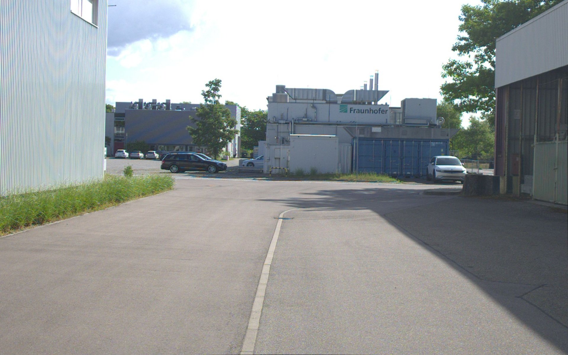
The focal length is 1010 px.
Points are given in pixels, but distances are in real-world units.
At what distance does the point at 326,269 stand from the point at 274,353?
5389 millimetres

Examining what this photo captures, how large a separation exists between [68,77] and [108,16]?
20.7ft

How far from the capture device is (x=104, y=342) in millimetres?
8084

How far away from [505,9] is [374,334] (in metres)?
39.3

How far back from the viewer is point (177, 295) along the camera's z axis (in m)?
10.7

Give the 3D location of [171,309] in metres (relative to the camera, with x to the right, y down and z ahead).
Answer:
(-1.06, 1.30, 9.73)

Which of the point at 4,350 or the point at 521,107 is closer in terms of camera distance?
the point at 4,350

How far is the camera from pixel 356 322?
932 centimetres

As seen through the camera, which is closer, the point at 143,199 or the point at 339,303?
the point at 339,303

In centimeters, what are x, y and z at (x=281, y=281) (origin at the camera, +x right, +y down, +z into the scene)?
(0, 129, 1223)

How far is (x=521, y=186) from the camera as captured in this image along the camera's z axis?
36212 millimetres

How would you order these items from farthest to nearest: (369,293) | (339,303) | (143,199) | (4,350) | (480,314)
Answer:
(143,199) > (369,293) > (339,303) > (480,314) > (4,350)

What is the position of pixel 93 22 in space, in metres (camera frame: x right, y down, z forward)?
(-6.22, -4.95, 33.46)

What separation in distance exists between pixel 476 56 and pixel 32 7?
27.4 metres

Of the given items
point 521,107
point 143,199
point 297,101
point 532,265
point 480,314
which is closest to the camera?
point 480,314

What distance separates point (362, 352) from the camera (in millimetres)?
7934

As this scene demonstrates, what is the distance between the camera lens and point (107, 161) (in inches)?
1434

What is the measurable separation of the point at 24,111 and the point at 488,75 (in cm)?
2586

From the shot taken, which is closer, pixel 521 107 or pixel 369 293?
pixel 369 293

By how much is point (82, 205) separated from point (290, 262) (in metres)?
8.14

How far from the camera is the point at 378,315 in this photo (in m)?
9.70

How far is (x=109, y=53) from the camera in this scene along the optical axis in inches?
1422

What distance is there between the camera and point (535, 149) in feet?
121
